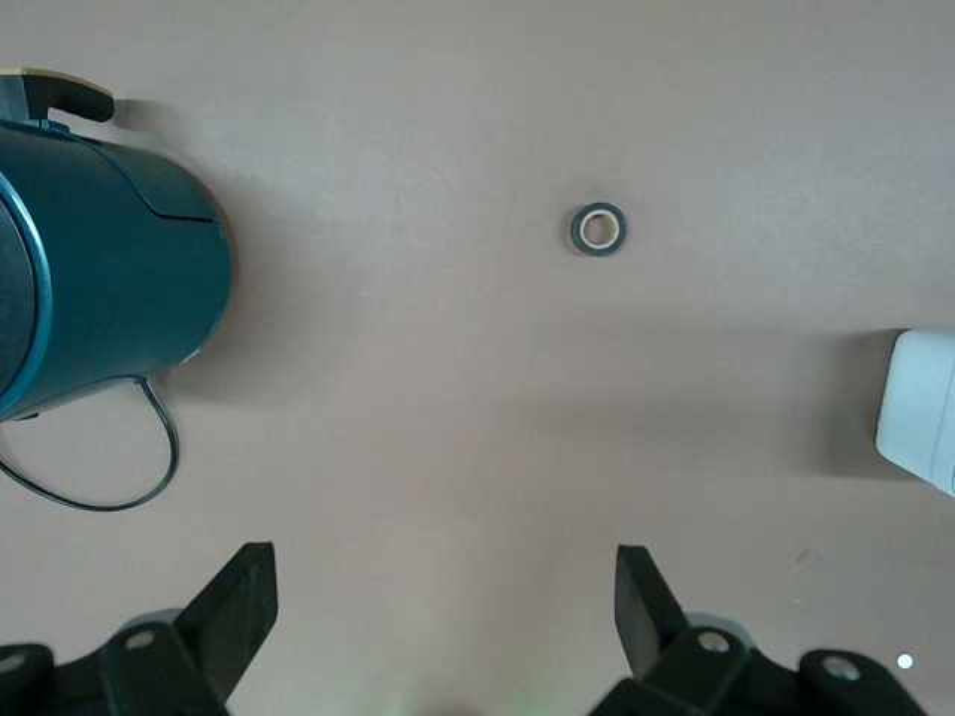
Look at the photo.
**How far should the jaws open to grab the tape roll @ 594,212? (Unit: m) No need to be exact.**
My estimate is 0.05 m.

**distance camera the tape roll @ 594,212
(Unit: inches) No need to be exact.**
22 in or so.

